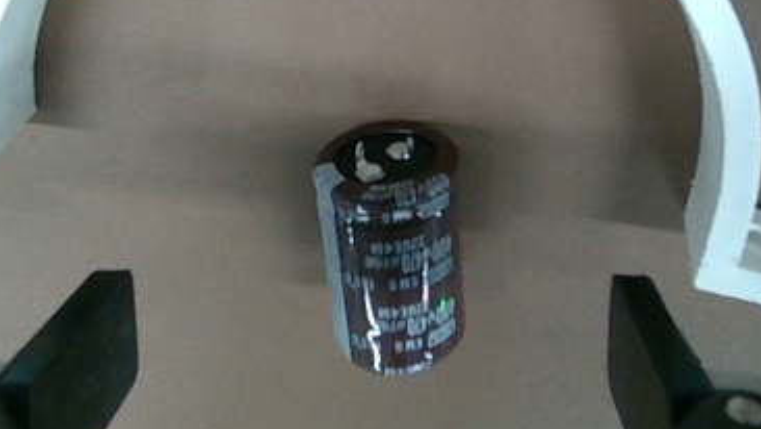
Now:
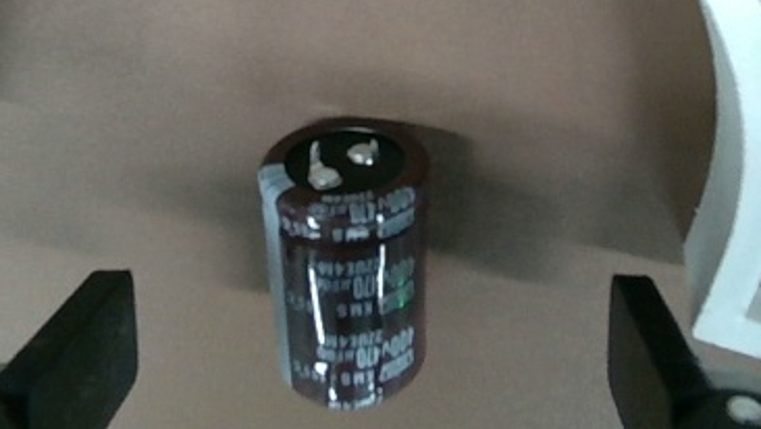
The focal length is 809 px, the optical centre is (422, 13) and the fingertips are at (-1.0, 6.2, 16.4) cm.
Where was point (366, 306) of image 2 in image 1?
[413, 280]
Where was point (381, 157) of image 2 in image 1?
[416, 152]
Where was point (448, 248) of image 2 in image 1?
[479, 226]
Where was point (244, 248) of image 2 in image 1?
[295, 240]
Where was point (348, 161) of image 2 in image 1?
[388, 157]
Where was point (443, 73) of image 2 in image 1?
[464, 77]
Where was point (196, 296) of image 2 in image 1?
[254, 284]
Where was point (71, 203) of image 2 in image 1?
[143, 211]
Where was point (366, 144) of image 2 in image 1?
[403, 142]
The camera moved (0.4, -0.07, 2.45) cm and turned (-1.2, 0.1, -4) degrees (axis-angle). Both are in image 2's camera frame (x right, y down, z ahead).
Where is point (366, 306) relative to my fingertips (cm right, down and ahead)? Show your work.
Same point in image 1: (413, 280)
Lens distortion: small
Corrected for the turn = (413, 280) rotated by (1.2, -0.1, 4) degrees = (394, 260)
Shift in y = 260 - 306 = -46 px
Pixels from centre = 260 - 13 = 247 px
Depth = (focal length × move down - pixels from centre × move ahead) / shift = (809 × (-0.07) - 247 × 2.45) / (-46) = (-56.63 - 605.15) / (-46) = -661.78 / (-46) = 14.4 cm
Right of the camera = (x - centre x) × depth / focal length = (366 - 422) × 14.4 / 809 = -1.0 cm
Down from the camera = (y - centre y) × depth / focal length = (306 - 13) × 14.4 / 809 = 5.2 cm
From the fingertips = (right, down, depth) - fingertips = (-1.0, 5.2, 14.4) - (-1.0, 6.2, 16.4) = (0.0, -1.0, -2.0) cm
Would closing now pinch that exact spot? maybe
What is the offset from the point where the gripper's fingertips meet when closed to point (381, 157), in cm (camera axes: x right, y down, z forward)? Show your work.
Same point in image 1: (416, 152)
Lens distortion: small
Corrected for the turn = (416, 152) rotated by (1.2, -0.1, 4) degrees = (406, 134)
Shift in x = 406 - 381 = 25 px
Pixels from centre = 406 - 422 = -16 px
Depth = (focal length × move right - pixels from centre × move ahead) / shift = (809 × 0.4 - (-16) × 2.45) / 25 = (323.6 - (-39.2)) / 25 = 362.8 / 25 = 14.5 cm
Right of the camera = (x - centre x) × depth / focal length = (381 - 422) × 14.5 / 809 = -0.7 cm
Down from the camera = (y - centre y) × depth / focal length = (157 - 13) × 14.5 / 809 = 2.6 cm
From the fingertips = (right, down, depth) - fingertips = (-0.7, 2.6, 14.5) - (-1.0, 6.2, 16.4) = (0.3, -3.6, -1.9) cm
Would closing now pinch that exact spot? no
